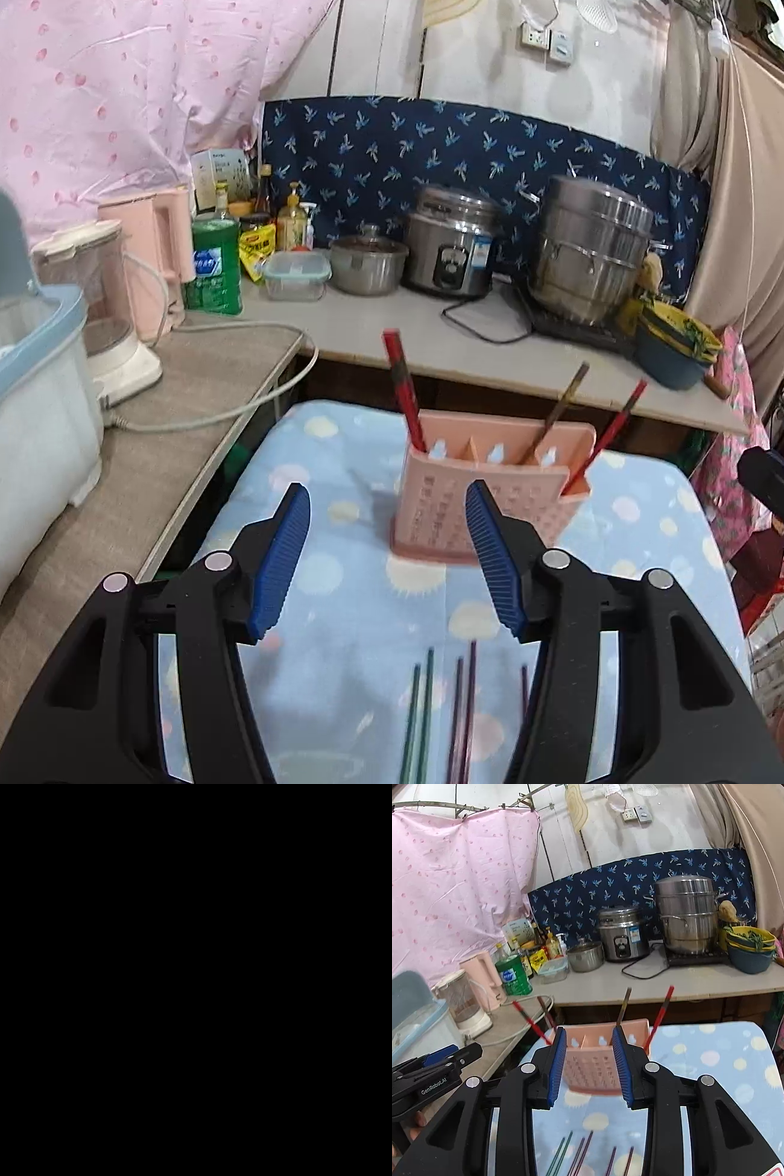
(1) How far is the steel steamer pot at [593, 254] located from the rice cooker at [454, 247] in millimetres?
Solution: 309 mm
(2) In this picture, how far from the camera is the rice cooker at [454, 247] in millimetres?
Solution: 783 mm
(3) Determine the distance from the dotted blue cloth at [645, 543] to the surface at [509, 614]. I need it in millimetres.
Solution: 456 mm
